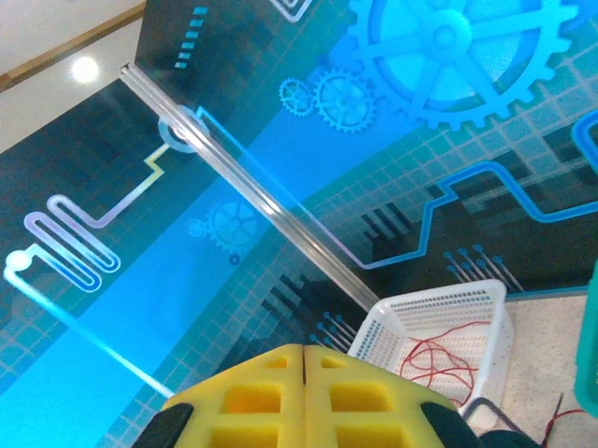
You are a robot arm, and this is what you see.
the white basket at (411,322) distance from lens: 855 mm
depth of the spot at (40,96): 2346 mm
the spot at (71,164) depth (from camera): 790 mm
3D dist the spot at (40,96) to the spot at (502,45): 2775 mm
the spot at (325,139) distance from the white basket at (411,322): 466 mm
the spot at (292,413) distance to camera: 61 mm
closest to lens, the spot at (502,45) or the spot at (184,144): the spot at (502,45)
